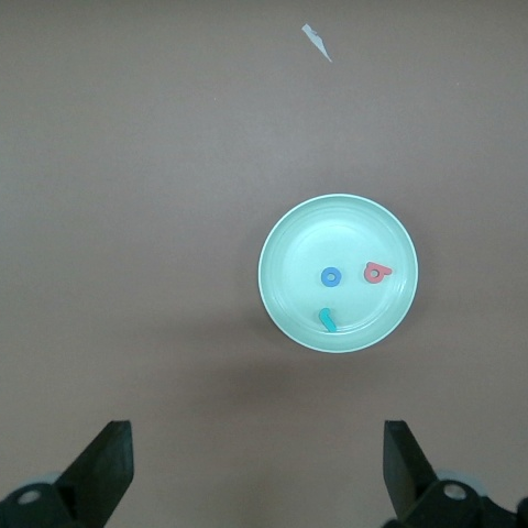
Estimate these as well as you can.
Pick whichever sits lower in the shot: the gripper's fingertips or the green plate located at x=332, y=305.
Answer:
the gripper's fingertips
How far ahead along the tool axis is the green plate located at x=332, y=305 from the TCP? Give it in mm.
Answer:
388 mm
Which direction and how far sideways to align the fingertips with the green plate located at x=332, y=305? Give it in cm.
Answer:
right by 7.0 cm
